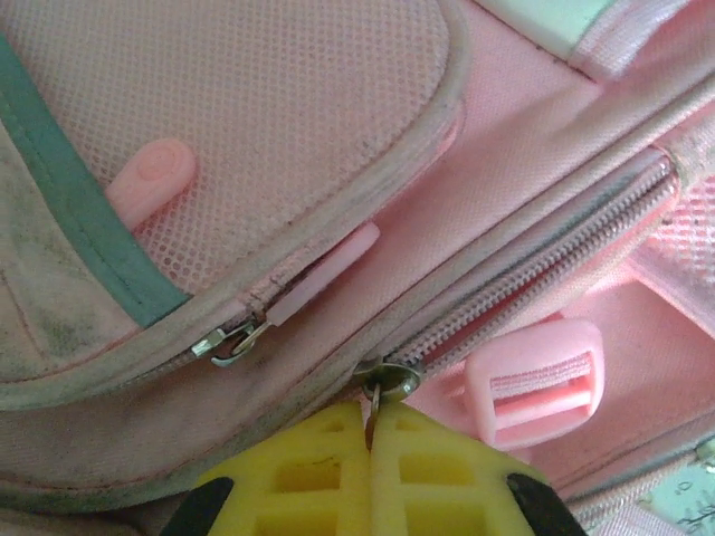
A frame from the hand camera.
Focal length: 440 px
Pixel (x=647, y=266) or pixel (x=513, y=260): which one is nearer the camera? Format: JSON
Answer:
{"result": "pixel (x=513, y=260)"}
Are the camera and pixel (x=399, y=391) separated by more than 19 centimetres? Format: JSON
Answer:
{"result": false}
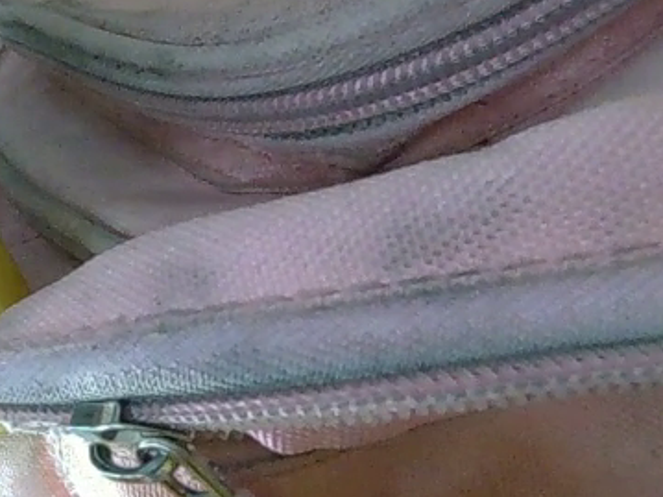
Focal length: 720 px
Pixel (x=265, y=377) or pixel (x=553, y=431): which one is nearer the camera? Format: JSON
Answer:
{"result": "pixel (x=265, y=377)"}
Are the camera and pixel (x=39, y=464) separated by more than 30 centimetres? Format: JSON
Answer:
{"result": false}
